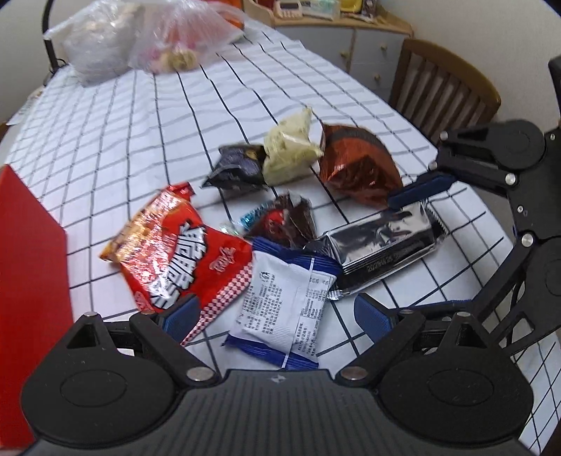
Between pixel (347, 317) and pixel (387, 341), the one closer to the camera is pixel (387, 341).
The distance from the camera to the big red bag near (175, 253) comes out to 17.5cm.
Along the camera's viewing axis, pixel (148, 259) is 17.1cm out.
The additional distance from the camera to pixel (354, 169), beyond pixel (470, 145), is 5.9cm.
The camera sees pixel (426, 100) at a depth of 78.5cm.
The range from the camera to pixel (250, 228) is 20.6cm.
